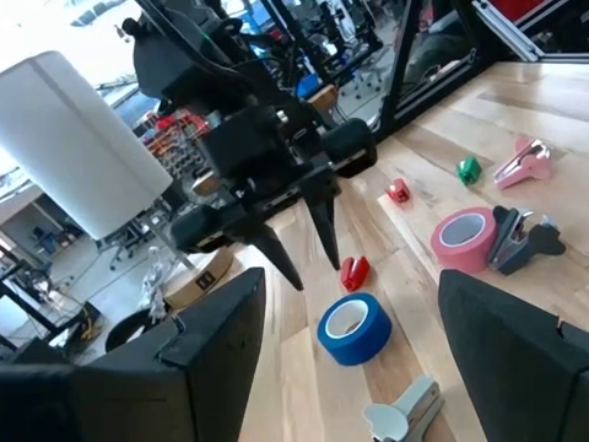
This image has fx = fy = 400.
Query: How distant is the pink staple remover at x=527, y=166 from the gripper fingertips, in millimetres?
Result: ~338 mm
